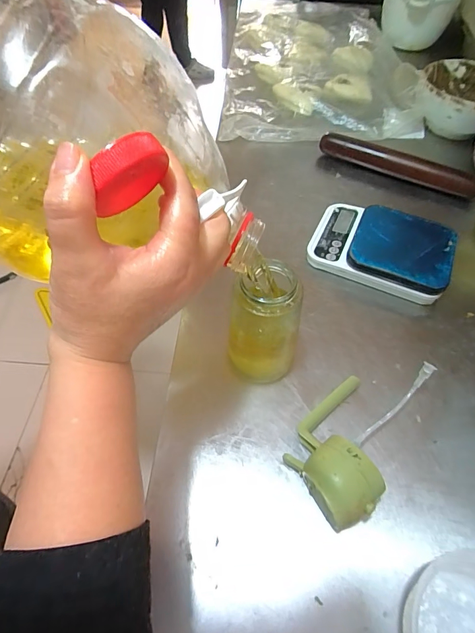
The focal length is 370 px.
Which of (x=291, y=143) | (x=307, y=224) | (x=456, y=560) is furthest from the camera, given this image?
(x=291, y=143)

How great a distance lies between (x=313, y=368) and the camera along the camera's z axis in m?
0.435

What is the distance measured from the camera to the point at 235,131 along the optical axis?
2.281 ft

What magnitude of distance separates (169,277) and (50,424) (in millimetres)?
99

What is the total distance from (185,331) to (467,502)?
1.125ft

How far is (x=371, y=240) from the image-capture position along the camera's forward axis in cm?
50.8

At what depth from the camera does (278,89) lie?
791mm

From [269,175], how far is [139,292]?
0.526 meters

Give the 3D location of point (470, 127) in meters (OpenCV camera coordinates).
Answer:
(0.430, -0.350, 0.686)

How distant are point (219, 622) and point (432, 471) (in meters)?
0.242

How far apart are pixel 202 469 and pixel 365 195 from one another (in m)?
0.514

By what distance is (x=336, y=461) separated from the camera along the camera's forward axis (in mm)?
318

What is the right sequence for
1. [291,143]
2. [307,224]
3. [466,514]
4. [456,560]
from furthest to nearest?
[291,143], [307,224], [466,514], [456,560]

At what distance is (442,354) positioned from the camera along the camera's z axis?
1.481 feet

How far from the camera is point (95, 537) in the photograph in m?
0.188

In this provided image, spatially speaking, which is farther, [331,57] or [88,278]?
[331,57]

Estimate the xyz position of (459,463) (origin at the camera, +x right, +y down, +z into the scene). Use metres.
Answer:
(0.226, 0.150, 0.378)

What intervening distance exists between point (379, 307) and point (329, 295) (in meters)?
0.067

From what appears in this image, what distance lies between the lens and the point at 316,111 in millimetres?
753

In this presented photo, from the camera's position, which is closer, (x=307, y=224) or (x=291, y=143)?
(x=307, y=224)

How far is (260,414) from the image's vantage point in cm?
40.2

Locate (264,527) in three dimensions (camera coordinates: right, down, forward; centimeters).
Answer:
(2.5, 19.5, 34.2)
